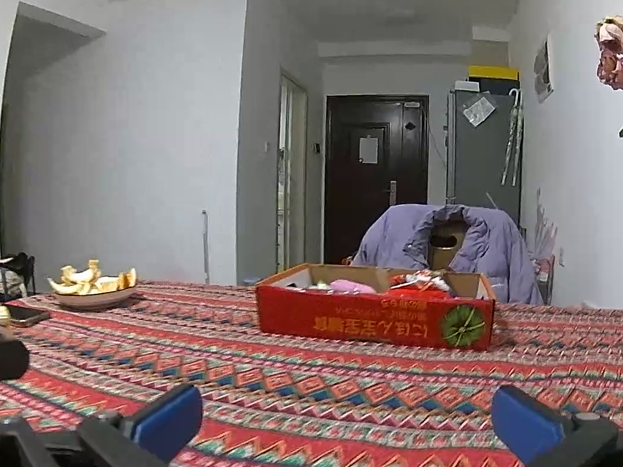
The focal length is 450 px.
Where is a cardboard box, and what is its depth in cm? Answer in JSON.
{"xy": [458, 322], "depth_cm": 55.6}
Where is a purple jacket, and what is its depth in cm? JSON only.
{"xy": [398, 238], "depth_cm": 145.8}
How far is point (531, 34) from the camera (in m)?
2.387
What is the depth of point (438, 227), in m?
1.438
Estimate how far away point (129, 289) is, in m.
0.752
